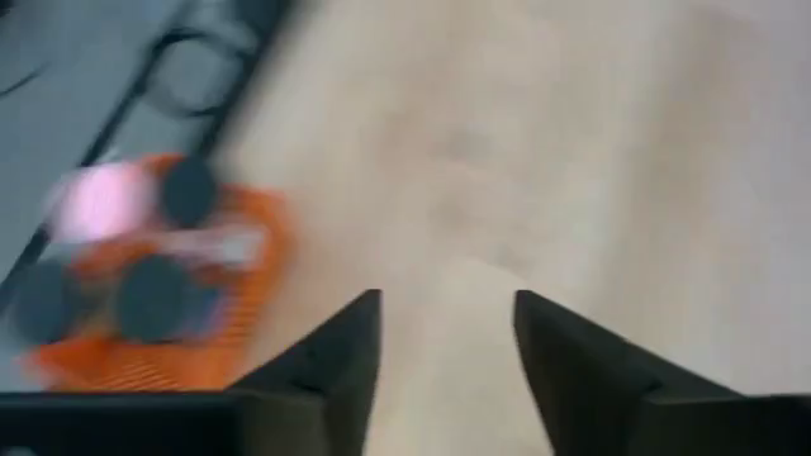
Question: In Hebrew reading order, which of the black round cap at (x=48, y=299) or the black round disc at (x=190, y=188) would be read first?
Answer: the black round disc

Question: If one sentence says the black round disc is not left of centre and another says the black round disc is not right of centre, which sentence is wrong, the first or the second?
Answer: the first

Question: If paint floods the photo upward from the bottom, does the black round cap at (x=48, y=299) stay clear of it longer than the pink ball?
Answer: no

Question: In the camera view, is neither 'the gripper is left of the pink ball' nor 'the pink ball is right of the gripper' false?
Answer: no

Question: Would the black round cap at (x=48, y=299) mostly fit inside a crop of the image's left half?
Answer: yes

